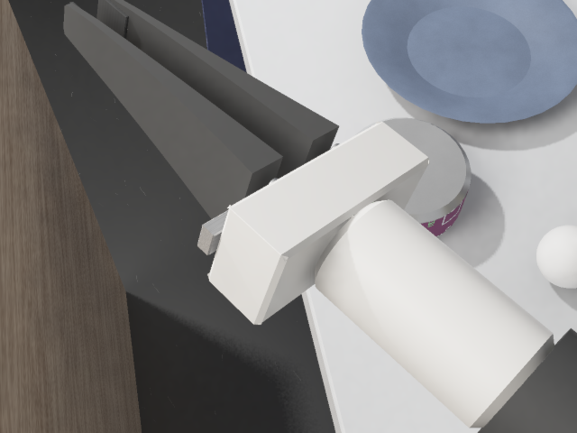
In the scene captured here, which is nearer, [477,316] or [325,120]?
[477,316]

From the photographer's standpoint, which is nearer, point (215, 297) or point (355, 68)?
point (355, 68)

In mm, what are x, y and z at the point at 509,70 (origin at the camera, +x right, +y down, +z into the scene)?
(170, -112, 584)

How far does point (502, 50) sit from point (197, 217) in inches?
32.39

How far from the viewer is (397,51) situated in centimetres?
58.8

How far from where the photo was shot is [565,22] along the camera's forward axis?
593 mm

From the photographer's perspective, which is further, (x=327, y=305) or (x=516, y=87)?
(x=516, y=87)

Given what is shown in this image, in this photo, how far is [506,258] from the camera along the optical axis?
50.3cm

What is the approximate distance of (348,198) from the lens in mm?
259

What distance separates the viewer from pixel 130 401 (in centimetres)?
107.6

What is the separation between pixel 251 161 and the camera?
260mm

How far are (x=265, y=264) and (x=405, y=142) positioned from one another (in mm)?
82

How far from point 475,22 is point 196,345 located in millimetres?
763

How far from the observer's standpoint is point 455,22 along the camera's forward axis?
611 mm

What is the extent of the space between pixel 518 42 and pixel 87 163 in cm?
97.2

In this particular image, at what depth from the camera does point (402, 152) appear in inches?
11.16

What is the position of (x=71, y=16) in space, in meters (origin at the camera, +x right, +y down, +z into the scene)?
(-0.089, -0.082, 0.312)
